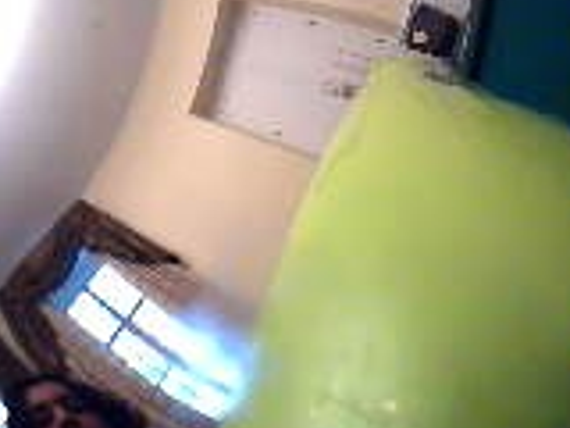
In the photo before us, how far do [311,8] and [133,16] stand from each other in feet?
7.08

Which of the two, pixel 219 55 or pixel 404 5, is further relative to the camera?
pixel 219 55

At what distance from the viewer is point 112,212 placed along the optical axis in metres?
2.96

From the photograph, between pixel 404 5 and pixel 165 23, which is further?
pixel 165 23

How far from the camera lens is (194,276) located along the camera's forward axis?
2.48 metres

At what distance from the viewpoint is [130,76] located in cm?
294.7

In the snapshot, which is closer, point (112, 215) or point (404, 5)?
point (404, 5)

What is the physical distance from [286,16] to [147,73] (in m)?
1.96

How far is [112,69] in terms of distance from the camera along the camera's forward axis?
8.869 ft

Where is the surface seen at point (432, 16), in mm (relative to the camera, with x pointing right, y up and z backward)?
(1215, 1504, -1659)

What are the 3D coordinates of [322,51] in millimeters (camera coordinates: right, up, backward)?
(418, 1702, -2578)

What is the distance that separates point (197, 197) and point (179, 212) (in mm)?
246

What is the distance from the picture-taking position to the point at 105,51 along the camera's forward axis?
98.32 inches

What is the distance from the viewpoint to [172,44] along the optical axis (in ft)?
9.17

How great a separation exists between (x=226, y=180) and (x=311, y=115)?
1.13m

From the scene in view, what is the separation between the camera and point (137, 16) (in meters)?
2.49

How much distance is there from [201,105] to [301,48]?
1358mm

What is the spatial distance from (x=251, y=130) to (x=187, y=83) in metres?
0.99

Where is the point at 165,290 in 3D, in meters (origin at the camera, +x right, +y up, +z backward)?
(-1.056, -0.727, -2.381)

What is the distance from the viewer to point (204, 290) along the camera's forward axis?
7.944 feet

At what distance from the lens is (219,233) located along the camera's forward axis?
271.3cm
